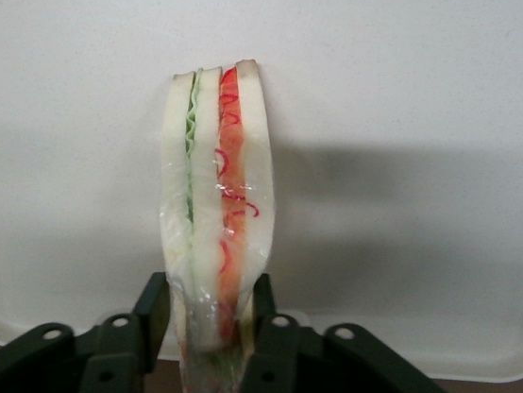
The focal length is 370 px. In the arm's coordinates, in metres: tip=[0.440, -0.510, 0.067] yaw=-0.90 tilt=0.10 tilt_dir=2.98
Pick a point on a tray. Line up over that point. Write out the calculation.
Tray: at (395, 50)
Spot straight below the gripper: (212, 291)
Offset right in the image ≈ 0.091 m
Offset up in the image ≈ 0.107 m
Image right, in the arm's axes = (cos(yaw), sin(yaw)) = (cos(-0.90), sin(-0.90)) = (0.622, -0.783)
Image up, in the arm's axes = (-sin(yaw), cos(yaw)) = (0.783, 0.622)
Move = offset right × image right + offset up × image up = 0.091 × (0.622, -0.783) + 0.107 × (0.783, 0.622) = (0.140, -0.005) m
New position = tip + move = (0.440, -0.510) + (0.140, -0.005) = (0.580, -0.515) m
Distance to move = √(0.140² + (-0.005)²) = 0.140 m
Lined up before the move (within 0.02 m)? 0.140 ≥ 0.02, so no
